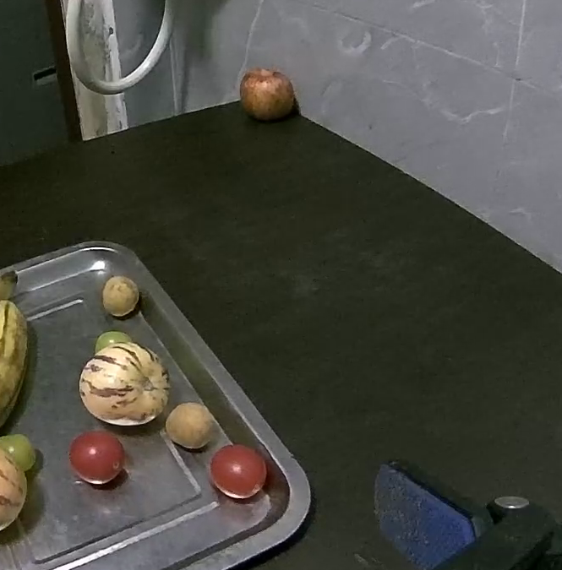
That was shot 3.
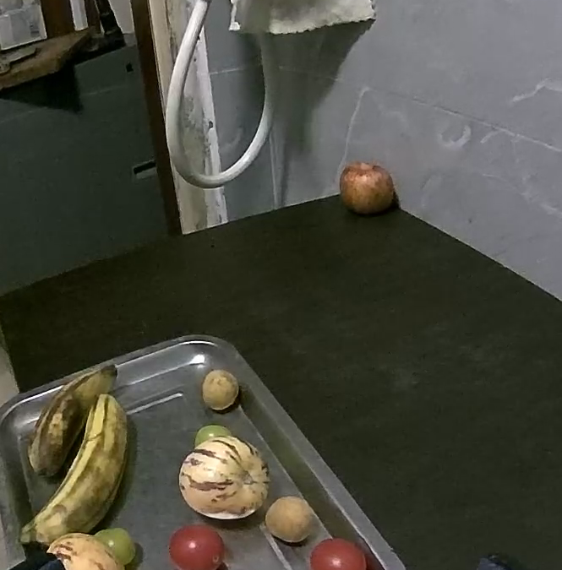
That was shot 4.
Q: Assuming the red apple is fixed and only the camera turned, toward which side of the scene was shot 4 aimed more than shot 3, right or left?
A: Left.
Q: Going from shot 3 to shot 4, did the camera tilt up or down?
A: Up.
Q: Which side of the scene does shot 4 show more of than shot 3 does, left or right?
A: Left.
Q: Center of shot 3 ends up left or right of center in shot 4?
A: Right.
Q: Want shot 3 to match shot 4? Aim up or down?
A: Up.
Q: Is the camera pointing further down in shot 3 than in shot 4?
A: Yes.
